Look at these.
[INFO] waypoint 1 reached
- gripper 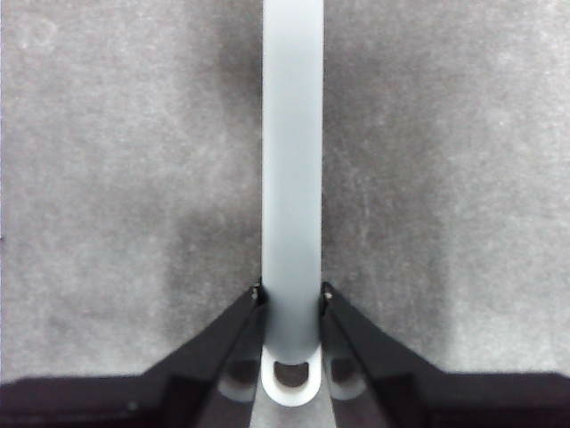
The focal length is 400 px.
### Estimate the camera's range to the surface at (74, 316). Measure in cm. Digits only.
13.4

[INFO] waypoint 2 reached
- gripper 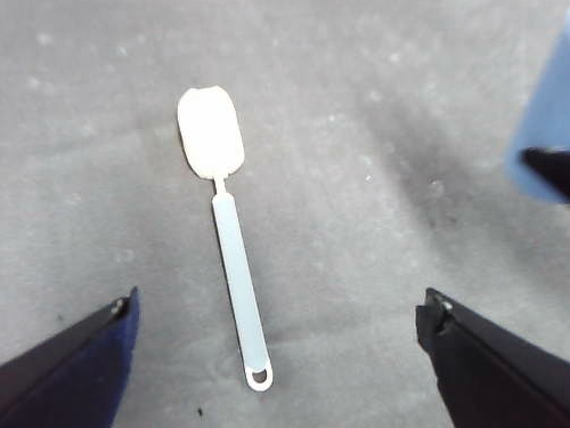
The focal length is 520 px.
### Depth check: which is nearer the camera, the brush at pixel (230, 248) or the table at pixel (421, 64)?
brush

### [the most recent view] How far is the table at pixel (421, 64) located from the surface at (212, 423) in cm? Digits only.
50.6

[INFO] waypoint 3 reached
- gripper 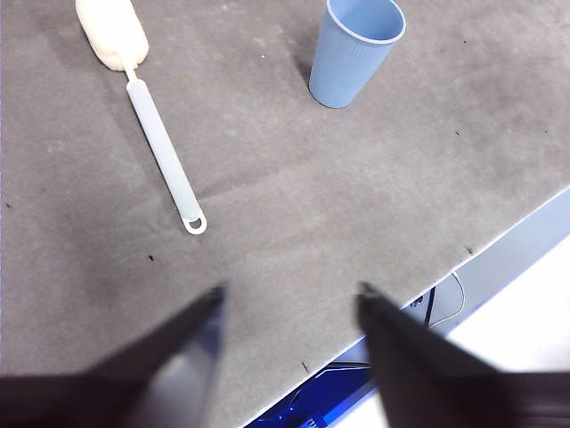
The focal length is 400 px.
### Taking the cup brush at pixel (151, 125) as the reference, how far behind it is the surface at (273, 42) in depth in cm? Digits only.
12.0

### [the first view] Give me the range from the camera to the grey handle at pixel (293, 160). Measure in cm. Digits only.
11.4

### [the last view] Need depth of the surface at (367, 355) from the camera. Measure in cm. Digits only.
11.8

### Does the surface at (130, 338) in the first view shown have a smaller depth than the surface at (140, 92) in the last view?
yes

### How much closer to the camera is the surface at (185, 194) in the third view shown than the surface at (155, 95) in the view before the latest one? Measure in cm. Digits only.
17.3

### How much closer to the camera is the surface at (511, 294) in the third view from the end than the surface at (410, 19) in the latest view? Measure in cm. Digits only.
45.4

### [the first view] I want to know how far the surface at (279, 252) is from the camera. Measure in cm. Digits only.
11.6

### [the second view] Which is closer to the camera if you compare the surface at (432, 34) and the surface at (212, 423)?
surface at (212, 423)

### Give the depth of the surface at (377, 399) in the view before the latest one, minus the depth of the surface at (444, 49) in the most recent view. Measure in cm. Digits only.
-18.9

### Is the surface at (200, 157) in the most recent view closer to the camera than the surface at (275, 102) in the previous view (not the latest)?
yes

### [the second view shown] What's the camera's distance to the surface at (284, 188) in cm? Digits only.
49.6

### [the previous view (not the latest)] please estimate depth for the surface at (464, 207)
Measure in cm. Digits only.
52.3

